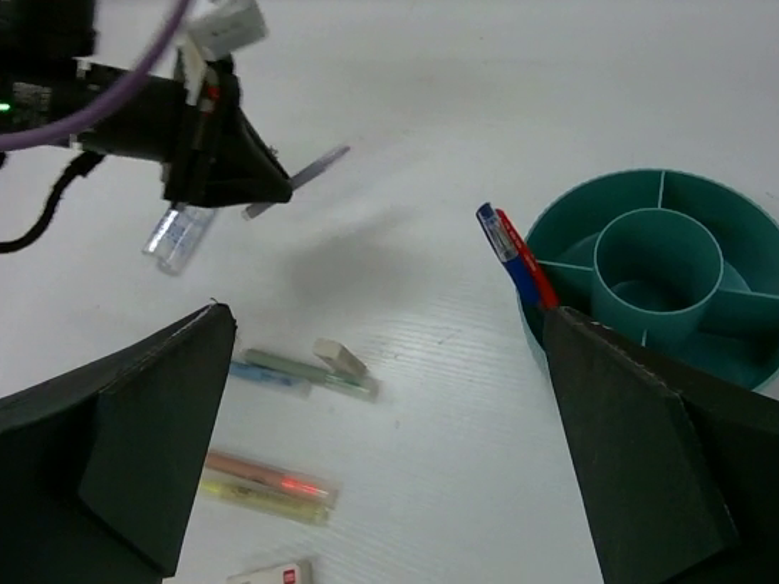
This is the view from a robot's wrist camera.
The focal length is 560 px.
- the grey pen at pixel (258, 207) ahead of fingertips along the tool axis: 24.3 centimeters
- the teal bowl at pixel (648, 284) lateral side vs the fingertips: Right
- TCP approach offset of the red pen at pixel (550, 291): 11.0 centimeters
